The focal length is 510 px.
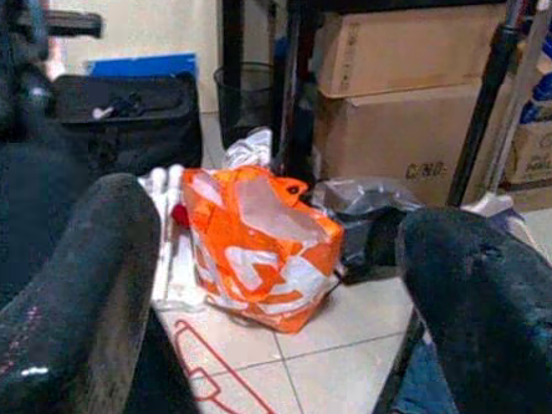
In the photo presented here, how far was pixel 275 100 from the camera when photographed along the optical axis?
1.15 metres

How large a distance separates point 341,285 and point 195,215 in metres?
0.41

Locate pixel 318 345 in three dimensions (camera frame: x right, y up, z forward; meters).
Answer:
(0.090, -0.292, 1.088)

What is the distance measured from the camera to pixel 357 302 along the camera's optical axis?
1174mm

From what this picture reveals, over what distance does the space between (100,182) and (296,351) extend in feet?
3.38

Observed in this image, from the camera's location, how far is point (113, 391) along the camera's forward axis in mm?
72

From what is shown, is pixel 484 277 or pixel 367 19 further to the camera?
pixel 367 19

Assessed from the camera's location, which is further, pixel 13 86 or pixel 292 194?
pixel 292 194

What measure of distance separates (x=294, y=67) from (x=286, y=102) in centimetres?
8.7

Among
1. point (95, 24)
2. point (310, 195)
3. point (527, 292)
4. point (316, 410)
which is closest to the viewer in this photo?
point (527, 292)

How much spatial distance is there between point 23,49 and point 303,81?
0.93 meters

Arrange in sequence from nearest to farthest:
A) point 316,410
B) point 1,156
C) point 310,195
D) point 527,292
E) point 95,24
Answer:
point 527,292 → point 1,156 → point 95,24 → point 316,410 → point 310,195

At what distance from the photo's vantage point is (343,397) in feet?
3.30

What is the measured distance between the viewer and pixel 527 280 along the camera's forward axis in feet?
0.23

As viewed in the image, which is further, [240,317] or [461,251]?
[240,317]

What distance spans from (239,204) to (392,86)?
18.26 inches

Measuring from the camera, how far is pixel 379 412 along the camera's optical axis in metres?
0.94

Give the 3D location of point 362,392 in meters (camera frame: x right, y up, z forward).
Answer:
(0.168, -0.362, 1.011)

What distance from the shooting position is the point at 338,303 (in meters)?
1.17

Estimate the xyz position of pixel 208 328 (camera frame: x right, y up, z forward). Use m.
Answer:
(-0.153, -0.271, 1.125)

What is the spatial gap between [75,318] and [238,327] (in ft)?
3.59

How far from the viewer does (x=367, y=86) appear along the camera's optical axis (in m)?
1.16

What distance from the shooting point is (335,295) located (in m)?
1.19
